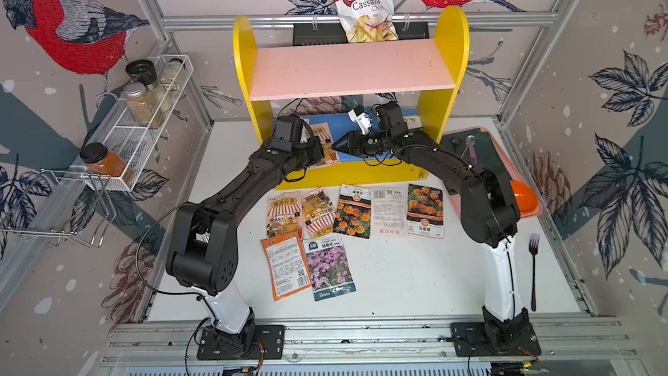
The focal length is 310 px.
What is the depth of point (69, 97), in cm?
68.8
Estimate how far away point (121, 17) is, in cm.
81.7
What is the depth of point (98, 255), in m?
0.635
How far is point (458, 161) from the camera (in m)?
0.635
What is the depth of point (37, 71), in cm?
59.8
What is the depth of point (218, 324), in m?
0.611
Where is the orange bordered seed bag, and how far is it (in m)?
(289, 272), 0.852 m
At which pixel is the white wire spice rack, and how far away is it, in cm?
(115, 160), 64.2 cm
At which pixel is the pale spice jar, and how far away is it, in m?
(171, 73), 0.872 m
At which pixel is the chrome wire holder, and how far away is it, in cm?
(74, 208), 67.4 cm
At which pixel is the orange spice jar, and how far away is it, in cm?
(96, 157), 59.5 cm
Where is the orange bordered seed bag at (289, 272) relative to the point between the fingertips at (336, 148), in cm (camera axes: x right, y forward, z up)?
-12.9, -7.6, -33.9
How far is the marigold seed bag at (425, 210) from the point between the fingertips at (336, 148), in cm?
34.2
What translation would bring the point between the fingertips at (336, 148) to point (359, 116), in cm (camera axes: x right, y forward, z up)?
6.7, -3.7, 9.3
